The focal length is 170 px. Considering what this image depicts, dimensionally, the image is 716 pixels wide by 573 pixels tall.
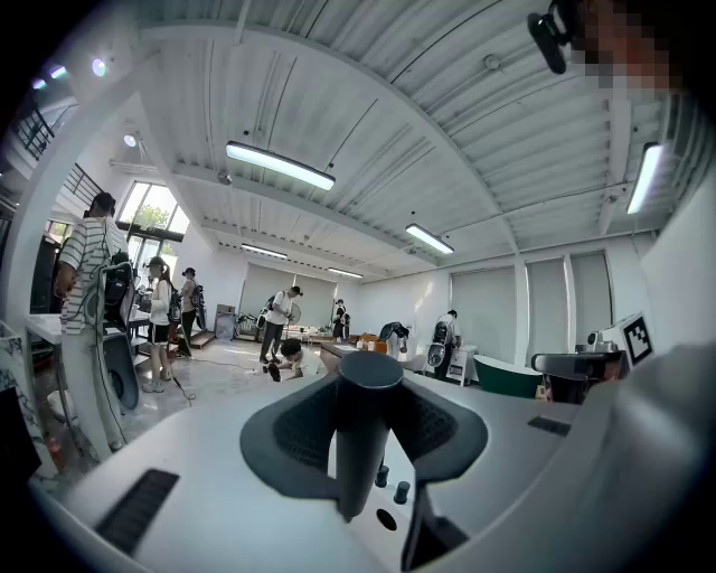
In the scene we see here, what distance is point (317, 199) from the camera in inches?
99.20

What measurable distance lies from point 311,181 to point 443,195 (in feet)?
5.759

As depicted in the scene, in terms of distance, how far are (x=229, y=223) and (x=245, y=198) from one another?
54.32 inches

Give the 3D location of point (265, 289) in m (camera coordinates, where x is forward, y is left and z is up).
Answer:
(5.066, 3.043, 0.012)

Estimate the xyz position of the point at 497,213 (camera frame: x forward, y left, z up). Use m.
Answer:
(1.901, -1.942, 1.086)

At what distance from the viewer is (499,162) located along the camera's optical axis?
1.303 meters

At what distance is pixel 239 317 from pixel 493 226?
6.809m

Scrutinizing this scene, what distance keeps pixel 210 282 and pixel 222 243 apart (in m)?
1.301

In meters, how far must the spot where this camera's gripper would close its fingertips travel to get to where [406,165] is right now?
2.264

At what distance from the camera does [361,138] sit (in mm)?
1426

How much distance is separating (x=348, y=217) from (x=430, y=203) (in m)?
1.405

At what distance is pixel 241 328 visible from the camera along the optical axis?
4628mm

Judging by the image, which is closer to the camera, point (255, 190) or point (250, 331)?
point (255, 190)

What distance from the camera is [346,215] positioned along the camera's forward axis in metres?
2.881

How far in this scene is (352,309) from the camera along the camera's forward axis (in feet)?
23.785

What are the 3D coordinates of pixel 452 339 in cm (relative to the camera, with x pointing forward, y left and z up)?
(307.2, -184.0, -99.8)

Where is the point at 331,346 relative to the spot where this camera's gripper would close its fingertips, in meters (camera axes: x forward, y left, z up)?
(2.365, 0.437, -0.806)

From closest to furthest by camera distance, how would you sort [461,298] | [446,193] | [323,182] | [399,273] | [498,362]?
1. [323,182]
2. [446,193]
3. [498,362]
4. [461,298]
5. [399,273]

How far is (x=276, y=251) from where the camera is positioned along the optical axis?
459.6cm

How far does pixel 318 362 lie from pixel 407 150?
8.629 feet

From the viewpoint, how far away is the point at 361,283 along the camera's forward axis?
23.225ft

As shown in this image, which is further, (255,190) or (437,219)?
(437,219)

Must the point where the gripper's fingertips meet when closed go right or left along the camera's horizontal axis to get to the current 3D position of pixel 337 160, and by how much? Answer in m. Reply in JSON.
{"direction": "left", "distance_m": 0.283}

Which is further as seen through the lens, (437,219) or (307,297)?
(307,297)

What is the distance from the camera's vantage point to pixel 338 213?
2.802 metres

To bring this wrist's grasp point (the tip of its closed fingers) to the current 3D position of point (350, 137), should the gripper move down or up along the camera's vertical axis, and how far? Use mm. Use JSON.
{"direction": "up", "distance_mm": 1654}

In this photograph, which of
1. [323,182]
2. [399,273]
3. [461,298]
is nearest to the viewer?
[323,182]
